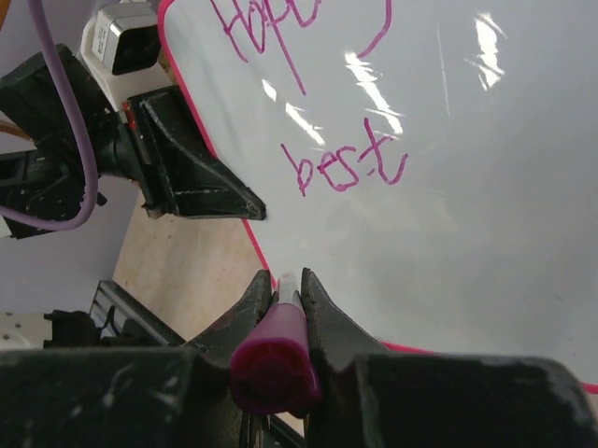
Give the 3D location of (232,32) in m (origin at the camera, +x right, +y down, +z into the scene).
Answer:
(-0.042, -0.122, 0.227)

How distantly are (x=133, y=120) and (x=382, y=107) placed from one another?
0.187 metres

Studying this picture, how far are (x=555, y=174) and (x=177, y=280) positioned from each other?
0.508 metres

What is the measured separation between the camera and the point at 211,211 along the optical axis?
308mm

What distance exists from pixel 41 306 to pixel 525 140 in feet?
2.849

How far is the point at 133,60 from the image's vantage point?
265 mm

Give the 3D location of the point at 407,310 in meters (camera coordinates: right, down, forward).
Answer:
(0.069, 0.053, 0.232)

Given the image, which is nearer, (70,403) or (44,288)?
(70,403)

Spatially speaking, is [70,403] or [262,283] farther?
[262,283]

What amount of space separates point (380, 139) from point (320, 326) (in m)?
0.136

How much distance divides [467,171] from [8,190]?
35.0 centimetres

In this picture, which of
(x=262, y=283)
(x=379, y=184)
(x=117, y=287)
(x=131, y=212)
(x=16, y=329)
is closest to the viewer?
(x=262, y=283)

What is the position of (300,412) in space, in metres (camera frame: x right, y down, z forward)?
(0.000, 0.033, 0.066)

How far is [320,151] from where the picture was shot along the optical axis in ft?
0.741

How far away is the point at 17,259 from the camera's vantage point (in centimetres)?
69.2

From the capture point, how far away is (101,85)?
0.263m

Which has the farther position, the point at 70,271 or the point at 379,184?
the point at 70,271

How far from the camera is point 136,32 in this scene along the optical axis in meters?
0.248

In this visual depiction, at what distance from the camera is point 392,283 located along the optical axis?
0.232 meters

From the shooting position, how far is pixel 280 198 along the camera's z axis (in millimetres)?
267

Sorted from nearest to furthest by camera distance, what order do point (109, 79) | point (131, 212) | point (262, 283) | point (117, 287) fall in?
point (262, 283) → point (109, 79) → point (117, 287) → point (131, 212)

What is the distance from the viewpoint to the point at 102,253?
79.1cm

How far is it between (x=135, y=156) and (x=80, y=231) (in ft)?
1.890
